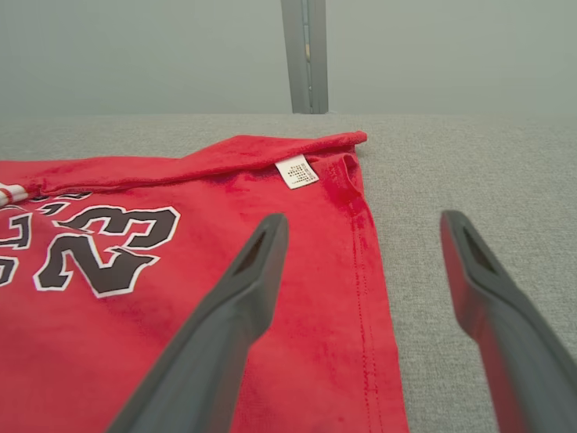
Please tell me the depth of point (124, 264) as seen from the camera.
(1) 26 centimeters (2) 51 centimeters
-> (1)
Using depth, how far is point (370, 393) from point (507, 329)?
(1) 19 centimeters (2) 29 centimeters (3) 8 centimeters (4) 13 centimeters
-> (4)
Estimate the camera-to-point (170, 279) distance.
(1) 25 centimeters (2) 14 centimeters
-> (1)
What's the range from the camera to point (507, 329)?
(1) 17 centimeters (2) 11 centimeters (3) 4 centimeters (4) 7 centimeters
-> (4)
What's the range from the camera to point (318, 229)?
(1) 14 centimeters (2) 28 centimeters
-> (2)
